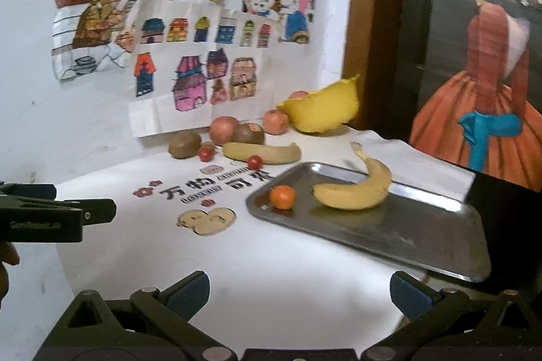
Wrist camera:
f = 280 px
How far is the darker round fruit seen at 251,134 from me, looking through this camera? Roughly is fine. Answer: The darker round fruit seen at 251,134 lies at roughly 0.51 metres from the camera.
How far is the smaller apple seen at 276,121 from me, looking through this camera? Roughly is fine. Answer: The smaller apple seen at 276,121 lies at roughly 0.63 metres from the camera.
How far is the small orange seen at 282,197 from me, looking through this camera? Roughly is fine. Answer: The small orange seen at 282,197 lies at roughly 0.35 metres from the camera.
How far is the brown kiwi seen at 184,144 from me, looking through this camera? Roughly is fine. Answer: The brown kiwi seen at 184,144 lies at roughly 0.46 metres from the camera.
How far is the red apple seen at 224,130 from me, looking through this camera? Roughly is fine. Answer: The red apple seen at 224,130 lies at roughly 0.52 metres from the camera.
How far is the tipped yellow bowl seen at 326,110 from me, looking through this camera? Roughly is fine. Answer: The tipped yellow bowl seen at 326,110 lies at roughly 0.60 metres from the camera.
